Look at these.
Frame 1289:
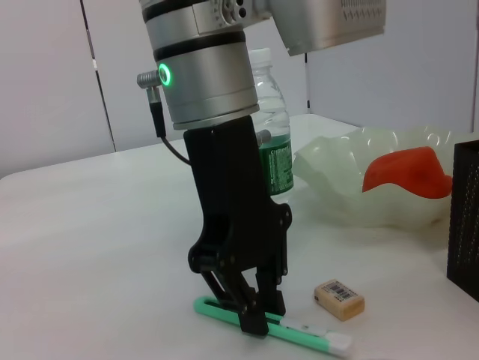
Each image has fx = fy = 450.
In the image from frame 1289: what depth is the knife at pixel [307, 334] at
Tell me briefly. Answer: Roughly 304mm from the viewpoint.
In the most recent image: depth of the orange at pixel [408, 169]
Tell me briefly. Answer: About 443mm from the camera.
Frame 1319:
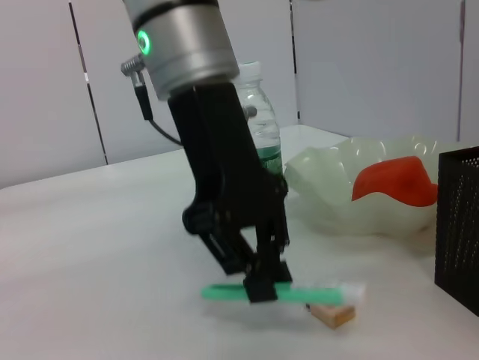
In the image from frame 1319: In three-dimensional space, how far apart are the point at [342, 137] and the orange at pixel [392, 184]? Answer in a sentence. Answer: My estimate is 392mm.
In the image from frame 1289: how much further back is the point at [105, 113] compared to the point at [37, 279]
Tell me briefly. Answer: Roughly 406mm.
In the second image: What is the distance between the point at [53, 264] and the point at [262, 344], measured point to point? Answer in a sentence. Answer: They're about 268mm apart.
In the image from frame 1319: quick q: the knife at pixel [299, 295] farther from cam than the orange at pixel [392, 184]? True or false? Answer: false
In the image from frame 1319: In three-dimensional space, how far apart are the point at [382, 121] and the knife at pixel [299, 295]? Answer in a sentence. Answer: I get 513mm.
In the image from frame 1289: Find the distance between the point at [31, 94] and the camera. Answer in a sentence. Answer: I'd estimate 783mm.
